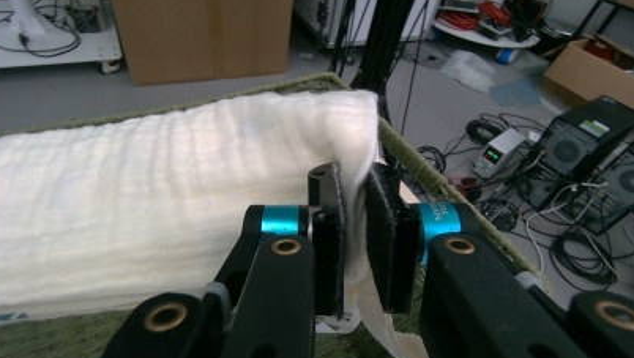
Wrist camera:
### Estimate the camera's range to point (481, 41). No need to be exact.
approximately 223 cm

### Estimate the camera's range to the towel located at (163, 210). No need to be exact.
approximately 15 cm

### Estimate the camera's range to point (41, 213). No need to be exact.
approximately 14 cm

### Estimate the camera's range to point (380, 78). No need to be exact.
approximately 124 cm

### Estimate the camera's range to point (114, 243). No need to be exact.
approximately 14 cm

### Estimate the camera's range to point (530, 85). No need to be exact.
approximately 218 cm

